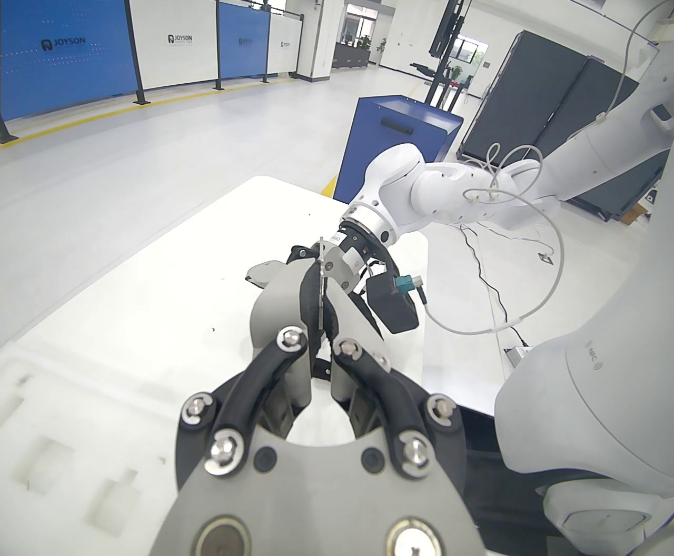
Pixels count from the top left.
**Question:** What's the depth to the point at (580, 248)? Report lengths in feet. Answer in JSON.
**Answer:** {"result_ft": 8.4}

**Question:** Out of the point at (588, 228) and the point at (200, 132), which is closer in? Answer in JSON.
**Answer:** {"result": "point at (200, 132)"}

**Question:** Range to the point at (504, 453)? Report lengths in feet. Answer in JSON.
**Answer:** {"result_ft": 1.2}

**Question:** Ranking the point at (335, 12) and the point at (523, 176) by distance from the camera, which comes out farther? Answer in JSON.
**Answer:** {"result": "point at (335, 12)"}

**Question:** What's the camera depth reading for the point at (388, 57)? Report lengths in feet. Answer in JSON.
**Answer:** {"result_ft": 18.6}

